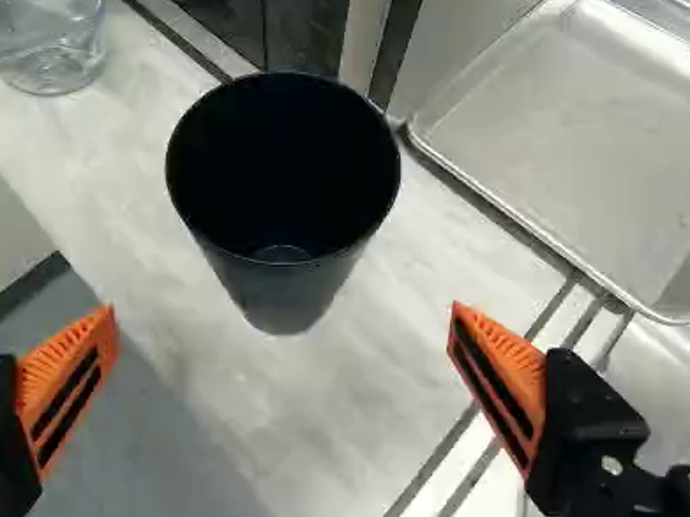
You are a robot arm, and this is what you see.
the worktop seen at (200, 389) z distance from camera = 29 cm
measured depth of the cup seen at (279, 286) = 17 cm
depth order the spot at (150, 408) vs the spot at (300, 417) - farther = The spot at (150, 408)
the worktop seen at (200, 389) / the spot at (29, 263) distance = 112 cm
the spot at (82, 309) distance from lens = 105 cm
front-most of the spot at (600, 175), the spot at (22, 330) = The spot at (600, 175)
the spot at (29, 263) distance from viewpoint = 107 cm
